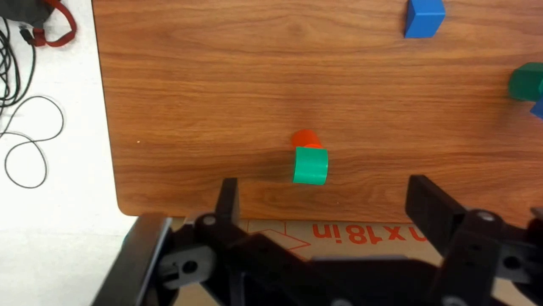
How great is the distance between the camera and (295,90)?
0.340m

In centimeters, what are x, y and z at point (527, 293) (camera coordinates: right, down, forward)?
(9.1, 5.0, 11.1)

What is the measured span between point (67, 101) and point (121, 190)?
91.6cm

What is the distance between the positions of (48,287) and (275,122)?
1493mm

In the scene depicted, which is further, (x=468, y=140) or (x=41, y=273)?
(x=41, y=273)

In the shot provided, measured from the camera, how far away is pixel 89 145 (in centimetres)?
113.5

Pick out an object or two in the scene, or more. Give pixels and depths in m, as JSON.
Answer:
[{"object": "green block", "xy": [311, 165], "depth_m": 0.275}, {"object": "blue wedge", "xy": [424, 18], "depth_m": 0.300}, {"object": "orange cylinder", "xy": [306, 139], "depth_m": 0.324}]

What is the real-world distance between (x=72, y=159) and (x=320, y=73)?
114.3 cm

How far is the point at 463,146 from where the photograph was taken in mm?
355

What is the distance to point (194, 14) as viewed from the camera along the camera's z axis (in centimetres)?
32.0

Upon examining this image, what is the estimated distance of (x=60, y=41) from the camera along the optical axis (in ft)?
3.263

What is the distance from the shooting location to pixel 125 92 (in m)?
0.343

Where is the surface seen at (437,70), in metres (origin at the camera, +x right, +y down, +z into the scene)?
(0.177, -0.088, 0.331)

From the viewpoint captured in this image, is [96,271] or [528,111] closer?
[528,111]

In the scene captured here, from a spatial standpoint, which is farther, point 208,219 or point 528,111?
point 528,111

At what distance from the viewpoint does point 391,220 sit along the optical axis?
38.1 centimetres

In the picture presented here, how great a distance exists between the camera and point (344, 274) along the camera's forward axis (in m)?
0.090

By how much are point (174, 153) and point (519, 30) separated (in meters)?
0.389
